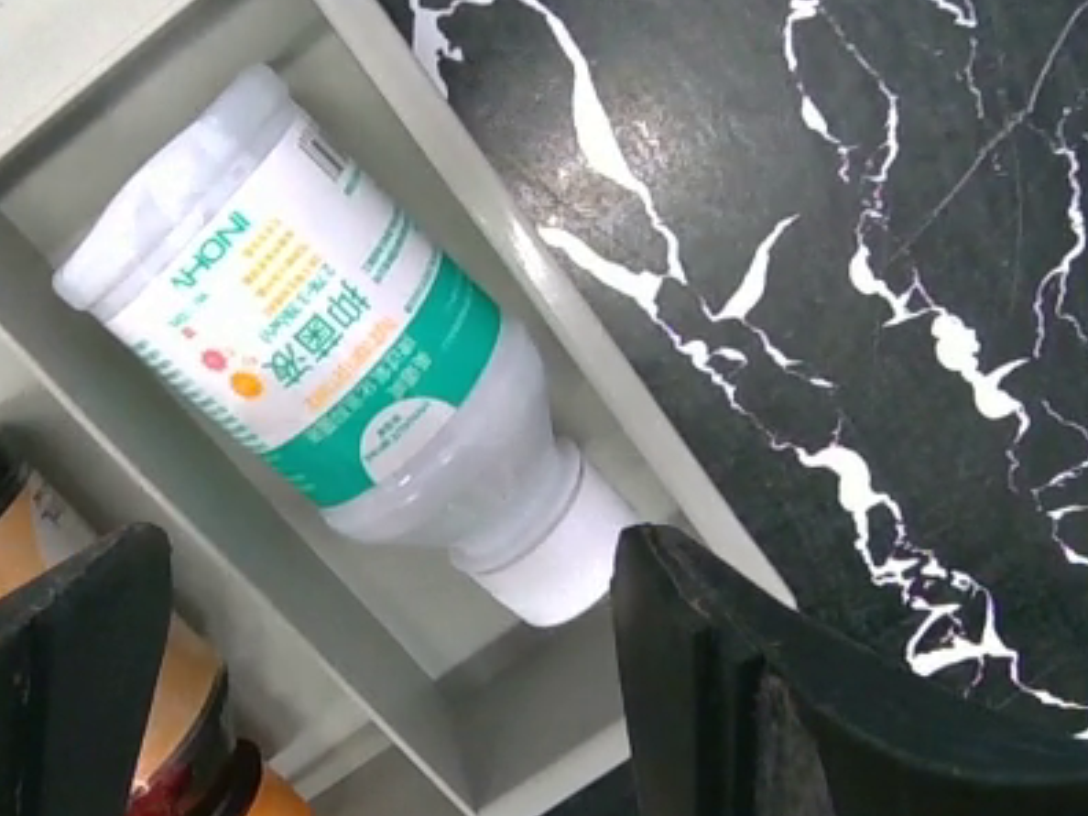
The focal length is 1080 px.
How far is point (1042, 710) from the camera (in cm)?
25.5
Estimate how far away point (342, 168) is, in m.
0.155
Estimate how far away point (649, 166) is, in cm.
19.4
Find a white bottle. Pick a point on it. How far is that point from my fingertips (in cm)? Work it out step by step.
Where the fingertips would meet: at (390, 544), depth ≈ 14.9 cm
White bottle: at (248, 262), depth ≈ 14.2 cm
Ahead = object depth - fingertip depth = 14.2 - 14.9 = -0.7 cm
Right of the fingertips ≈ -1.8 cm
Down from the fingertips ≈ -3.8 cm
Total distance = sqrt(ahead^2 + right^2 + down^2) = sqrt((-0.7)^2 + (-1.8)^2 + (-3.8)^2) = 4.3 cm
